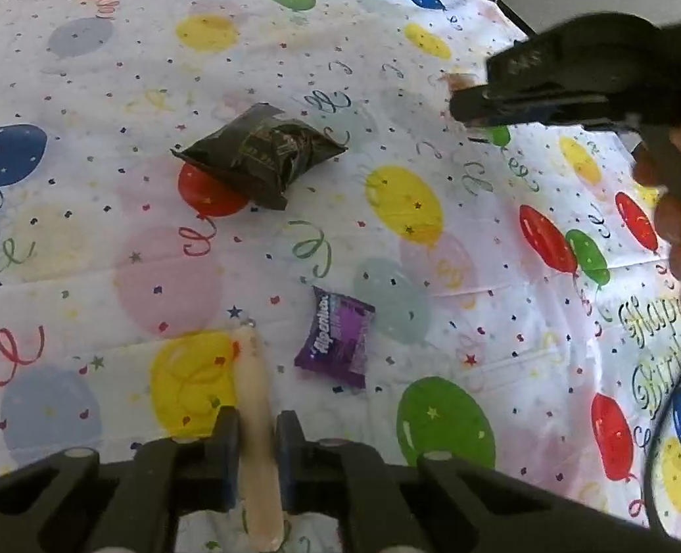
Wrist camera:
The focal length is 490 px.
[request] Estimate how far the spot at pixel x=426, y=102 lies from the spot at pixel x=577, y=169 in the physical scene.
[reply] 12.6 centimetres or so.
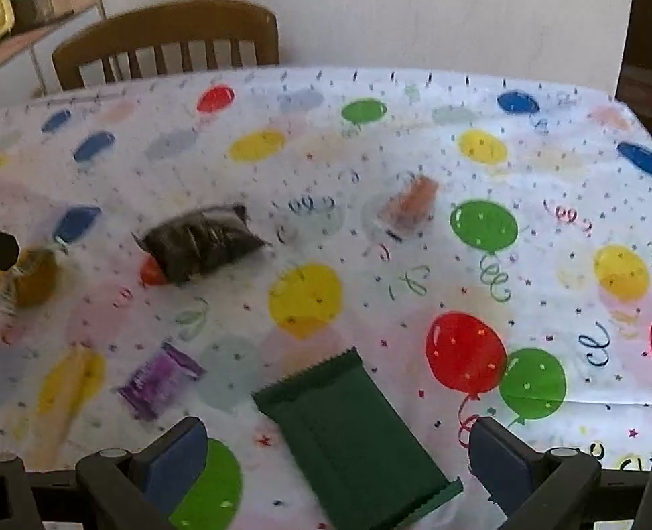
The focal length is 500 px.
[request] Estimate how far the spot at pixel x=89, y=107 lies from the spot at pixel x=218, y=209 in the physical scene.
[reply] 33.9 centimetres or so.
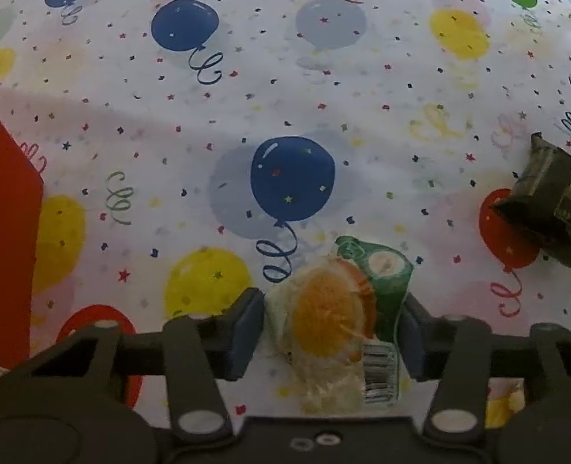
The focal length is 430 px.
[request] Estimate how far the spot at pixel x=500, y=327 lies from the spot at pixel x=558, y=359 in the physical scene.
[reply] 10.0 centimetres or so.
